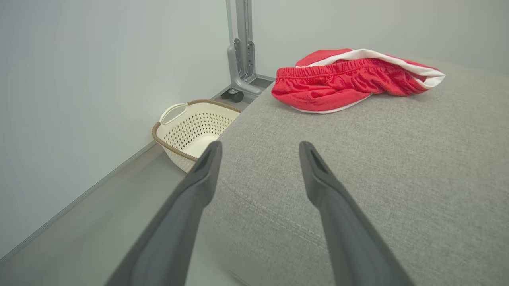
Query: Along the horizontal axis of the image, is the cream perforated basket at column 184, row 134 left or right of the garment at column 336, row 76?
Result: left
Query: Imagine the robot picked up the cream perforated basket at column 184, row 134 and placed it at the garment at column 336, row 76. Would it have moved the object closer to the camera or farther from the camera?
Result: closer
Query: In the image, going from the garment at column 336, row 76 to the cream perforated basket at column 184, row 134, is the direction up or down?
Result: down
